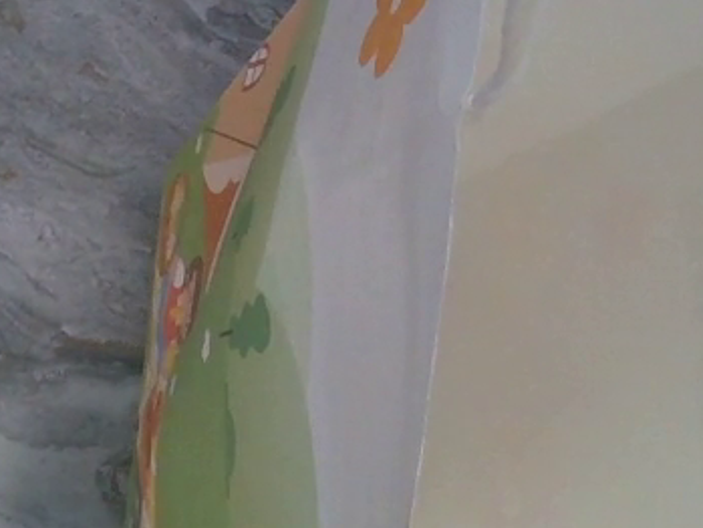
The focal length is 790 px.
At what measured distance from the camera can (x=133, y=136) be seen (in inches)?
14.77

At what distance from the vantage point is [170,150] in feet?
1.244

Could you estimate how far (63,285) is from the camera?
1.158ft

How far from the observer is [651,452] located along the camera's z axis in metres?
0.296

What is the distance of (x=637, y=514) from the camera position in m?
0.292

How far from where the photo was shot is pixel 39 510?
1.093ft

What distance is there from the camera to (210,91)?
39.1cm

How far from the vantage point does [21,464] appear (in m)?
0.334
